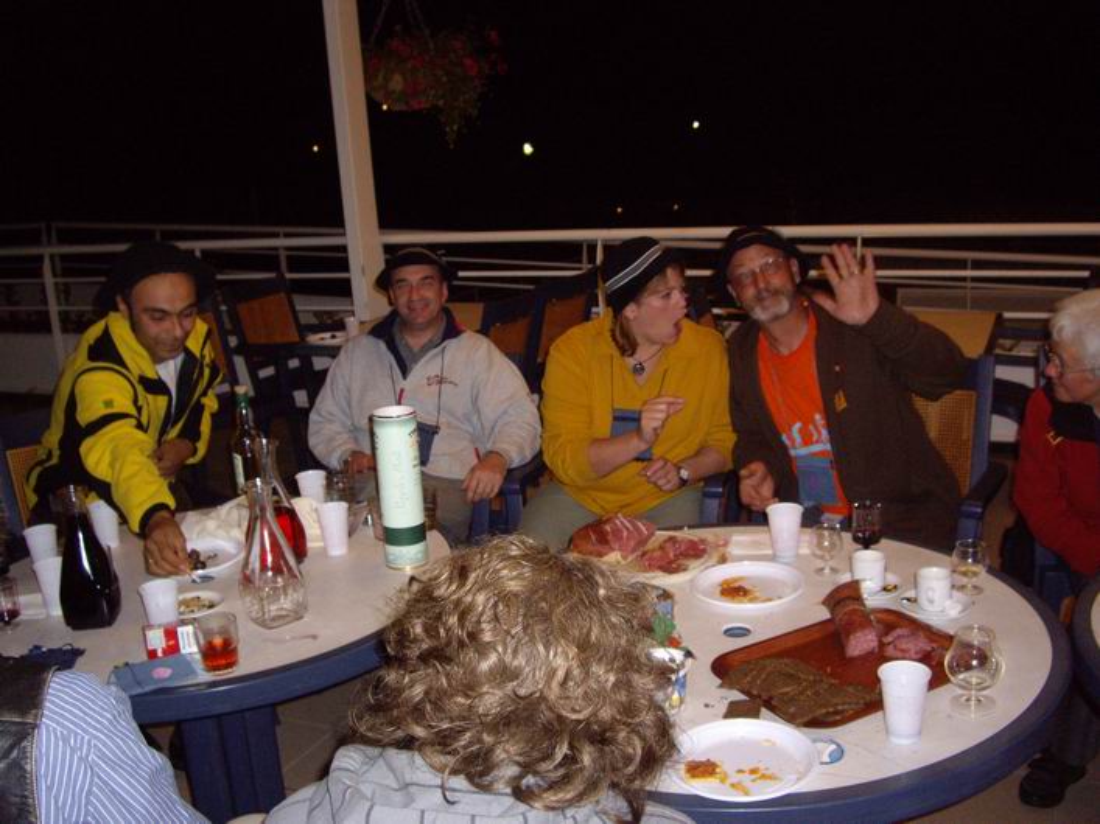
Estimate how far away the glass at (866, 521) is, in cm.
225.3
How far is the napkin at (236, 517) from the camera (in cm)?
269.8
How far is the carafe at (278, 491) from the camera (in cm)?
248.8
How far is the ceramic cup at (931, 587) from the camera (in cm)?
203.8
